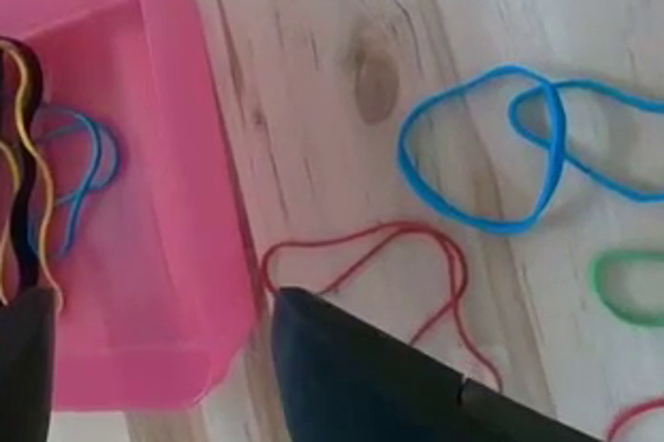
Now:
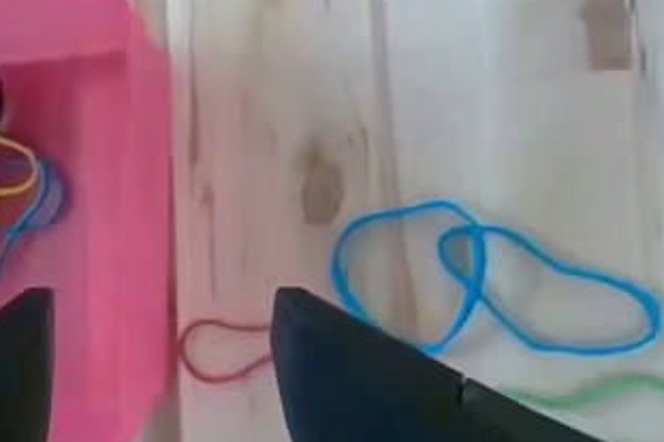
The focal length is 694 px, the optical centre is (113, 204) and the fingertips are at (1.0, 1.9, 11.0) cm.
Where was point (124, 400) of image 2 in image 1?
[208, 340]
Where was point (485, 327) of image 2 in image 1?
[579, 189]
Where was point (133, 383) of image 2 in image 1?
[213, 323]
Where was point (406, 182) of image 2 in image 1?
[462, 56]
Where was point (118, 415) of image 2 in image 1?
[206, 355]
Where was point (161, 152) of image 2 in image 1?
[202, 88]
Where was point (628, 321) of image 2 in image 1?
out of view
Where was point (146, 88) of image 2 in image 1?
[173, 24]
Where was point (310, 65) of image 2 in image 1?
out of view
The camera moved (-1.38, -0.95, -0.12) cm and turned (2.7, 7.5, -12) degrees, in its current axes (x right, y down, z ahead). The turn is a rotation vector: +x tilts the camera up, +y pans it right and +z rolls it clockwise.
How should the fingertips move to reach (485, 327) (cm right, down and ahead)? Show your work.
Match in image 1: (579, 189)
Lens distortion: small
With the camera's turn undone = (579, 189) rotated by (-2.7, -7.5, 12) degrees = (449, 303)
Shift in x = 449 - 485 = -36 px
Pixels from centre = 449 - 113 = 336 px
Depth = (focal length * move right - pixels from centre * move ahead) / shift = (694 * (-1.38) - 336 * (-0.12)) / (-36) = (-957.72 - (-40.32)) / (-36) = -917.4 / (-36) = 25.5 cm
Right of the camera ≈ 13.8 cm
Down from the camera ≈ 4.6 cm
Offset = (right, down, depth) - fingertips = (13.8, 4.6, 25.5) - (1.0, 1.9, 11.0) = (12.8, 2.7, 14.5) cm
Would closing now pinch that exact spot? no
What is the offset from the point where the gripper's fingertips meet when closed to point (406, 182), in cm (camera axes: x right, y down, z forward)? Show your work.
Match in image 1: (462, 56)
Lens distortion: small
With the camera's turn undone = (462, 56) rotated by (-2.7, -7.5, 12) degrees = (371, 159)
Shift in x = 371 - 406 = -35 px
Pixels from centre = 371 - 113 = 258 px
Depth = (focal length * move right - pixels from centre * move ahead) / shift = (694 * (-1.38) - 258 * (-0.12)) / (-35) = (-957.72 - (-30.96)) / (-35) = -926.76 / (-35) = 26.5 cm
Right of the camera = (x - centre x) * depth / focal length = (406 - 113) * 26.5 / 694 = 11.2 cm
Down from the camera = (y - centre y) * depth / focal length = (182 - 204) * 26.5 / 694 = -0.8 cm
Offset = (right, down, depth) - fingertips = (11.2, -0.8, 26.5) - (1.0, 1.9, 11.0) = (10.2, -2.7, 15.5) cm
Would closing now pinch that exact spot? no
